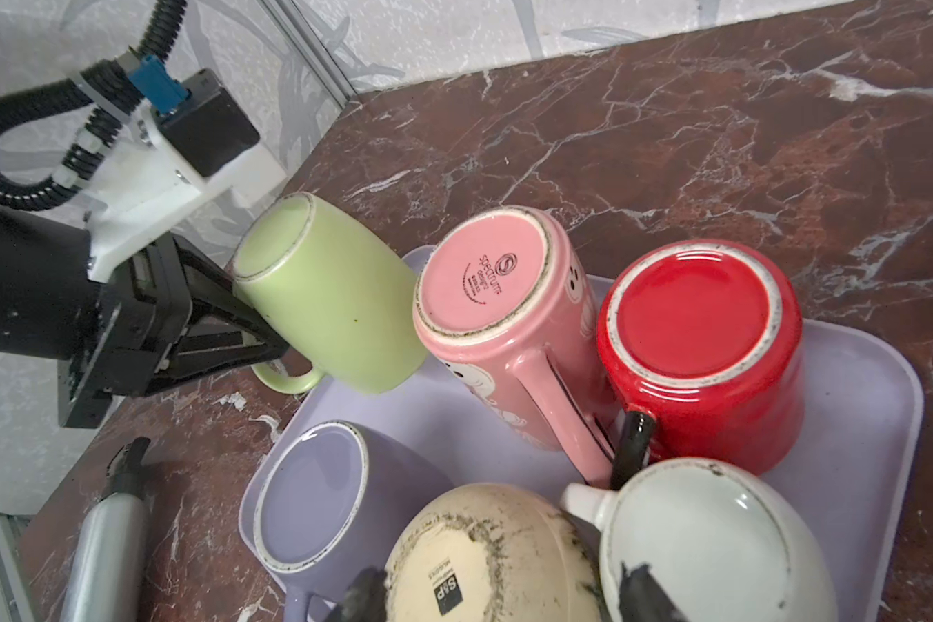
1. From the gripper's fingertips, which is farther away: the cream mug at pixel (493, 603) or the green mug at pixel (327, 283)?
The green mug
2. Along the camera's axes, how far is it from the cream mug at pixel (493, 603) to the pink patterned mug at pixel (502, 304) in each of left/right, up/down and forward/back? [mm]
Right 4 millimetres, up 103 millimetres and forward 41 millimetres
